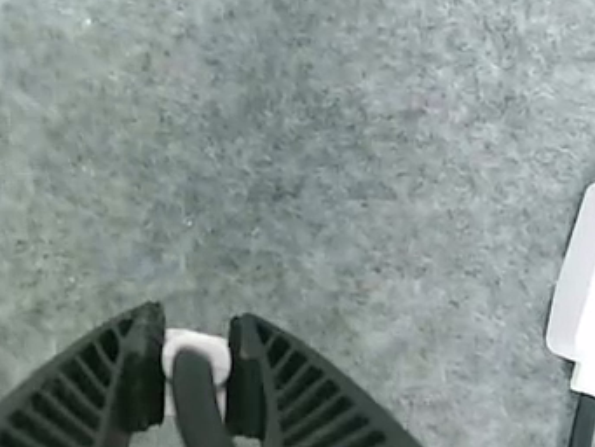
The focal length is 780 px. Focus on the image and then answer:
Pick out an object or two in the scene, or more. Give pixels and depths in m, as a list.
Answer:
- small white plug (194, 357): 0.125 m

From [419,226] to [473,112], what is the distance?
1.45 inches

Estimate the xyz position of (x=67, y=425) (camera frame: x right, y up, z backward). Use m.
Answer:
(-0.030, -0.026, -0.101)

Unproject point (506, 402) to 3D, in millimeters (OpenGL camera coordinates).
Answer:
(55, -47, -213)

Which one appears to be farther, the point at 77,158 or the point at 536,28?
the point at 536,28

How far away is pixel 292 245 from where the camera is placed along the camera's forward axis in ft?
0.68

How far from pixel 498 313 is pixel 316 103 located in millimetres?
75

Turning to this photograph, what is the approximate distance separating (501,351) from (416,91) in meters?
0.07

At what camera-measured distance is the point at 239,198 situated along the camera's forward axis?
0.21 metres

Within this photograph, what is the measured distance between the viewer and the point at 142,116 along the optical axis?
20.5cm

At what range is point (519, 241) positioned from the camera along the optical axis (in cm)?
22.1

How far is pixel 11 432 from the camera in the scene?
95 mm

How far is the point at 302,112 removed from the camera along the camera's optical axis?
0.704ft

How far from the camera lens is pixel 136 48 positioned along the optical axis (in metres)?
0.21

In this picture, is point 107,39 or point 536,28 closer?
point 107,39

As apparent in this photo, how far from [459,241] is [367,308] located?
0.105ft

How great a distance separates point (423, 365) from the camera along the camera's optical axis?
21.0 cm
